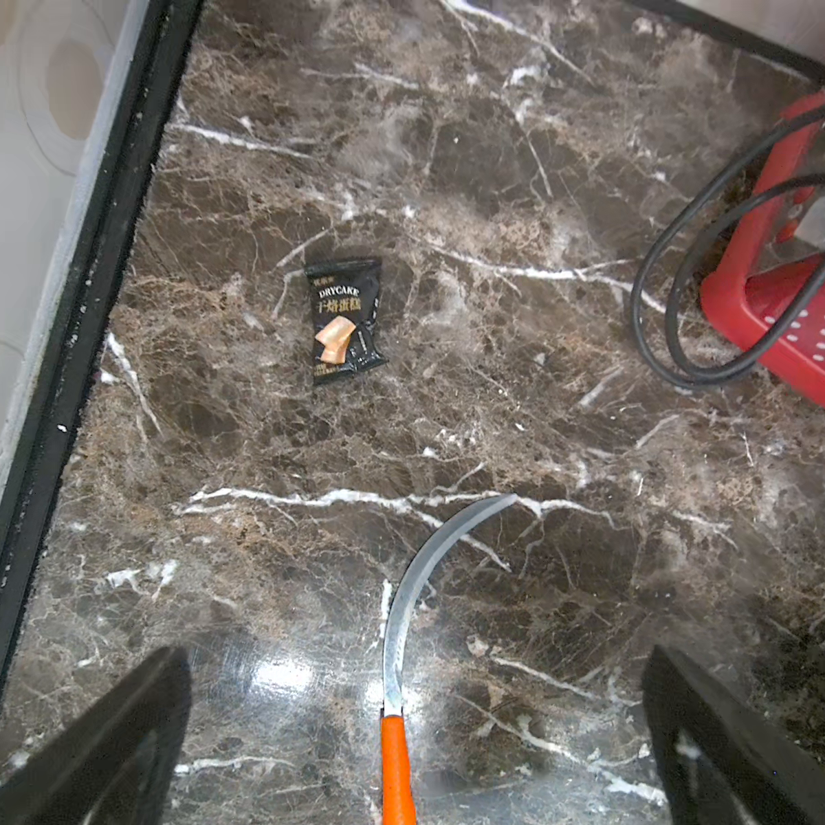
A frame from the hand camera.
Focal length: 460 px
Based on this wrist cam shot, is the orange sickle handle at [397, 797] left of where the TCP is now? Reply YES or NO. YES
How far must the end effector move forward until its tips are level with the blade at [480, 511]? 20.7 cm
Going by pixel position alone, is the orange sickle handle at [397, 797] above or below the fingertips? below
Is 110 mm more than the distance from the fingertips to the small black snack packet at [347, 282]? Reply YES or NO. NO
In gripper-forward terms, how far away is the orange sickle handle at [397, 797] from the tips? 10.6 cm
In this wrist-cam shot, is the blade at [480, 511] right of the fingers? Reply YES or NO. YES
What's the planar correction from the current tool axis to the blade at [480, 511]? right: 4.5 cm / down: 12.4 cm
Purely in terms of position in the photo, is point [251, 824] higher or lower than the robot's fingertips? lower
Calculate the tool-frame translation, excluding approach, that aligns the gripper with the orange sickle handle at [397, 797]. left: 1.3 cm / down: 27.0 cm
